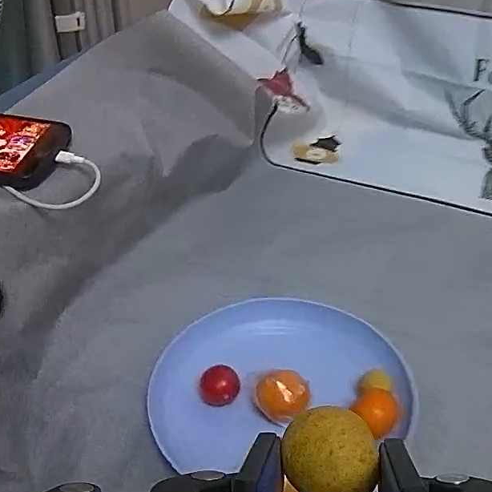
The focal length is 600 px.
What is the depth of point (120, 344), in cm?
47.4
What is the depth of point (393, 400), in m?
0.43
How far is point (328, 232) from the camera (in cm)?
61.3
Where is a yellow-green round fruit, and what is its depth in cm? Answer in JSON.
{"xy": [327, 447], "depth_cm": 13.0}
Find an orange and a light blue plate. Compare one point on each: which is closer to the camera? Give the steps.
Orange: pixel (282, 393), depth: about 42.4 cm
Light blue plate: pixel (313, 339), depth: about 49.8 cm
Depths: 42.4 < 49.8
Closer: orange
